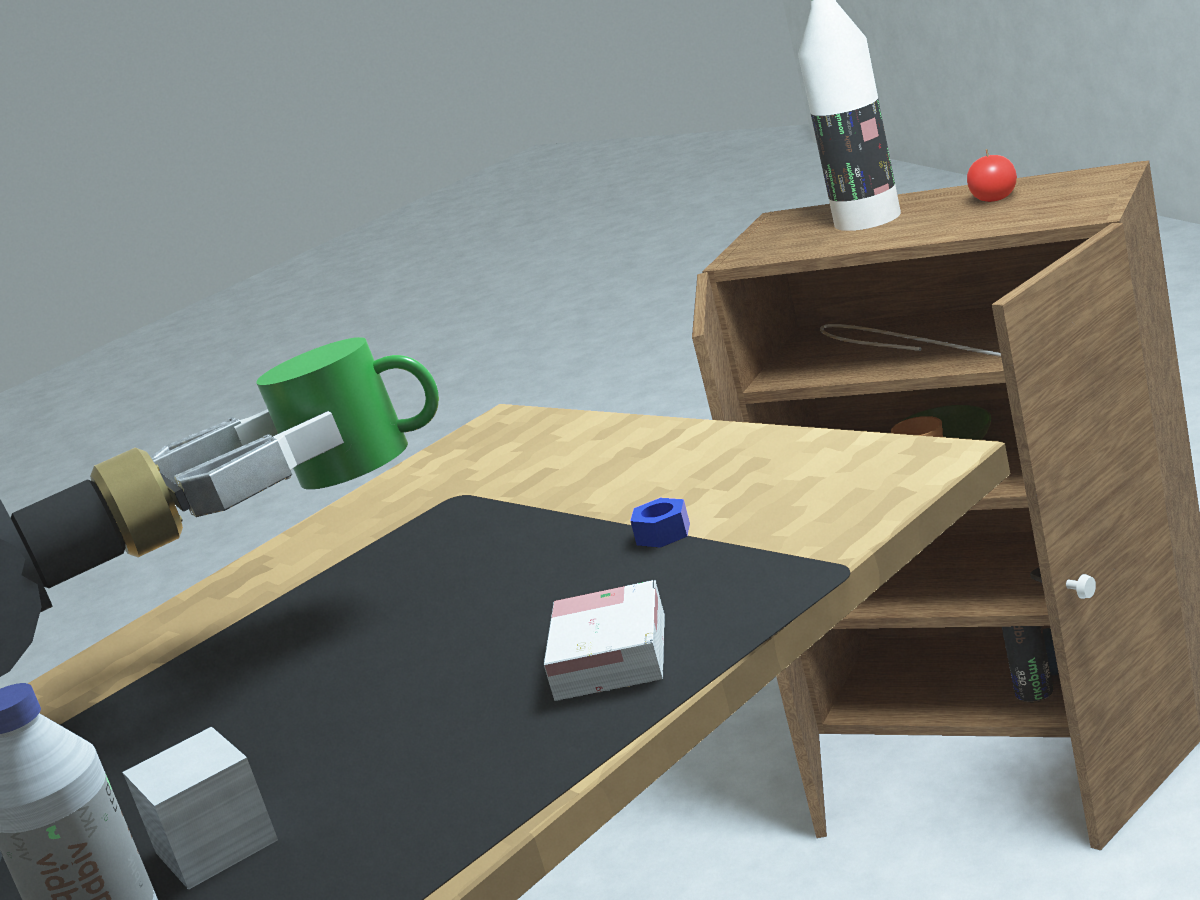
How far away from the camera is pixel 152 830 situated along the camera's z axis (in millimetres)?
1019

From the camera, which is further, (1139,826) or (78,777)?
(1139,826)

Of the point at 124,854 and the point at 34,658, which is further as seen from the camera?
the point at 34,658

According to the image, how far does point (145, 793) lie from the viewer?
0.992 meters

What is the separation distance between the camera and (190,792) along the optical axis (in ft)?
3.235

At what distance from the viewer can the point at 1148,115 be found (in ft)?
13.785

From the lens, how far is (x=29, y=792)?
907mm

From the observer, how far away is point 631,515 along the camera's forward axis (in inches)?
52.58

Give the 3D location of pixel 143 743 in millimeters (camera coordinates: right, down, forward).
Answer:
(-312, 200, 1184)

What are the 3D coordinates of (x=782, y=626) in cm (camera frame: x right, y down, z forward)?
(11.6, 11.3, 110.6)

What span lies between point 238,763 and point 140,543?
24.9 centimetres

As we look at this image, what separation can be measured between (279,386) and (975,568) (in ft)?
4.756

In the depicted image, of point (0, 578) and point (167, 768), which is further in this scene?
point (0, 578)

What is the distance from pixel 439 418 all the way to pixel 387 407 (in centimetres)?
302.9

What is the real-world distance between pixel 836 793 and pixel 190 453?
1.336 metres

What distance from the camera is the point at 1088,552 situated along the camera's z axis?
2016 mm

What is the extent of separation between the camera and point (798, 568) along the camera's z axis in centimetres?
117.7
